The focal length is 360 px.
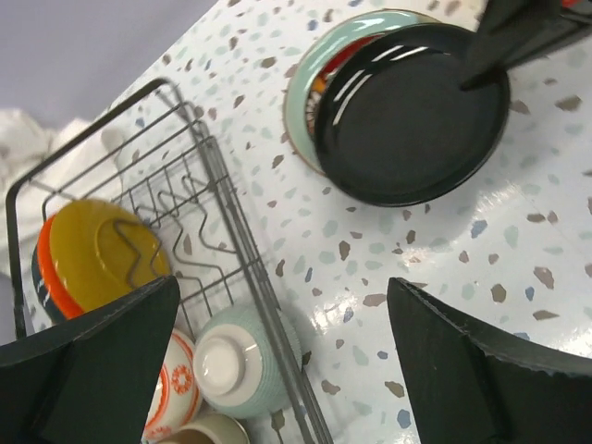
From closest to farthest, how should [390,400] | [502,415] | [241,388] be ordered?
[502,415] → [241,388] → [390,400]

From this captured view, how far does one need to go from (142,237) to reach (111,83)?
0.309 metres

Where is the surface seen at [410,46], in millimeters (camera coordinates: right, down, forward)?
(89, -146, 293)

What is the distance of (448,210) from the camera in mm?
346

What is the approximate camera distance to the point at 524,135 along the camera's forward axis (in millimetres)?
336

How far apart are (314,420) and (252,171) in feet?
0.899

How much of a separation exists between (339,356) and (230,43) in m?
0.423

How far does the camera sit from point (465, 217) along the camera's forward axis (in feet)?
1.114

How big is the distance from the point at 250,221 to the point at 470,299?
24.5 cm

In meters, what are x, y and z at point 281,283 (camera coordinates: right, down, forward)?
(-0.022, 0.063, 0.391)

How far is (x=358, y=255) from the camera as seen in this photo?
1.208ft

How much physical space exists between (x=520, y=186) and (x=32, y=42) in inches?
23.88

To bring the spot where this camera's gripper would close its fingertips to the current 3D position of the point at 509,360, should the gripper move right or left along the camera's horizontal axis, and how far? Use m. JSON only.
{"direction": "right", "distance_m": 0.047}

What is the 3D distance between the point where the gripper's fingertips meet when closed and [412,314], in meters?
0.054

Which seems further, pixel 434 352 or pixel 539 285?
pixel 539 285

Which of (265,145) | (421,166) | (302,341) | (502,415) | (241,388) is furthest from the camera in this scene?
(265,145)

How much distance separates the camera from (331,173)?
0.301 metres

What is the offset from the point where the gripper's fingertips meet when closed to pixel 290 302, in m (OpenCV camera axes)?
(-0.004, 0.058, 0.235)

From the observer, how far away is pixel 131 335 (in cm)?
10.6

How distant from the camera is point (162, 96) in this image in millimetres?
510

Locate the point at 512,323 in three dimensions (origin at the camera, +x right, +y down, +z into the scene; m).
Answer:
(0.182, 0.085, 0.308)

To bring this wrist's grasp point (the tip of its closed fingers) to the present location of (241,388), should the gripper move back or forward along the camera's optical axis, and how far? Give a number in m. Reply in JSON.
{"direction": "forward", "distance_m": 0.155}

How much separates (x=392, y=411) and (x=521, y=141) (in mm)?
277

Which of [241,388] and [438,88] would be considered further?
[241,388]

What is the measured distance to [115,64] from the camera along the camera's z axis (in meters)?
0.542

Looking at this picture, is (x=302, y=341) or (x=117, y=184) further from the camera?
(x=117, y=184)

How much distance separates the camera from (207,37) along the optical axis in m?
0.510
